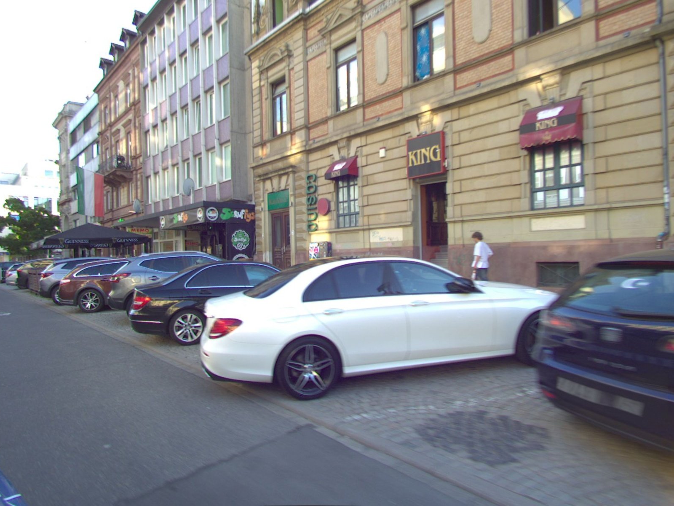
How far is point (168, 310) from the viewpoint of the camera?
6.93m

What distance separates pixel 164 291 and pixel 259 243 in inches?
435

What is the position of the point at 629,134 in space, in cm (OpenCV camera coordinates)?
(587, -232, 883)

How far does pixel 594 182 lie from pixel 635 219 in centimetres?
105

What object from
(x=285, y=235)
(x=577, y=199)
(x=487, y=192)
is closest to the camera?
(x=577, y=199)

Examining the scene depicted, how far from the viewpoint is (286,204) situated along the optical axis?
1660 centimetres

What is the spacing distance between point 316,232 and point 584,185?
28.6ft

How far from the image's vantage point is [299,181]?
1602cm

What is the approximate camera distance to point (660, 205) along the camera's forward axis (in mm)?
8523

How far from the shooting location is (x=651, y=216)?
8.65 m

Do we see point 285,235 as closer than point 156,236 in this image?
Yes

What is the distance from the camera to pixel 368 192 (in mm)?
13755

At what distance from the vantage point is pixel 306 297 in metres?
4.42

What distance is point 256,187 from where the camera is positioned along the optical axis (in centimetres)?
1805

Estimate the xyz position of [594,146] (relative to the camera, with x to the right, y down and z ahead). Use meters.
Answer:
(5.44, -2.20, 9.25)

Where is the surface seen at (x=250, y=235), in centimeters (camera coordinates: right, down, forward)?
(-387, -74, 1842)

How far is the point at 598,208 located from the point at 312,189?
9.07 m

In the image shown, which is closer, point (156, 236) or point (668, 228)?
point (668, 228)

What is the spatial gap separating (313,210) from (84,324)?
27.9ft

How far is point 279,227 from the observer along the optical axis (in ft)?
56.8

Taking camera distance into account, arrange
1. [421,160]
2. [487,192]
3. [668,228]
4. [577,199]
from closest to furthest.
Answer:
[668,228] < [577,199] < [487,192] < [421,160]

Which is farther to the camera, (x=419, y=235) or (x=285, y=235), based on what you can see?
(x=285, y=235)

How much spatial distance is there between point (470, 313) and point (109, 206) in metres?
37.7
